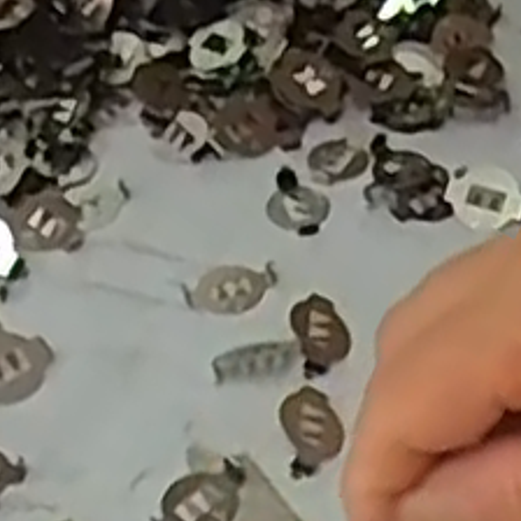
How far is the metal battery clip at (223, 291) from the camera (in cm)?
32.7
